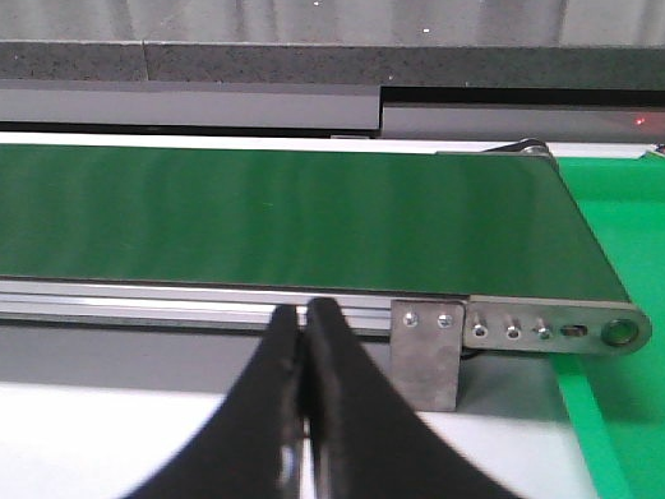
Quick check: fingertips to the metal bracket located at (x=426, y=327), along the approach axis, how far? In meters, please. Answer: 0.156 meters
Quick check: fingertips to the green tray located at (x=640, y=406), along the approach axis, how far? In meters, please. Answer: 0.160 meters
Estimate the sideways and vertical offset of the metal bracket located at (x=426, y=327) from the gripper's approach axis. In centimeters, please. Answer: right: 5.6 centimeters; down: 10.0 centimeters
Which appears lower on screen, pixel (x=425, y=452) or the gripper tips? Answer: pixel (x=425, y=452)
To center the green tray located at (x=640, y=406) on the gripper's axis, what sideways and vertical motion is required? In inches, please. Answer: right: 6.5 inches; down: 5.8 inches
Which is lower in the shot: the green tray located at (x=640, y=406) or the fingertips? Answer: the green tray located at (x=640, y=406)
